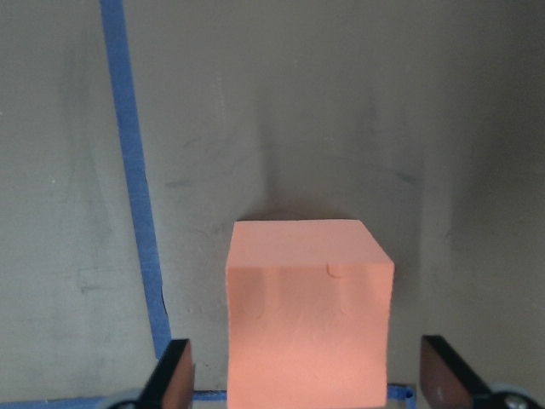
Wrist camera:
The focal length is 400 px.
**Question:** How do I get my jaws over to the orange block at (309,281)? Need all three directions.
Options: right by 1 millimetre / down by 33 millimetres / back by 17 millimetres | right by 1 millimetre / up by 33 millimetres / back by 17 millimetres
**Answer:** right by 1 millimetre / up by 33 millimetres / back by 17 millimetres

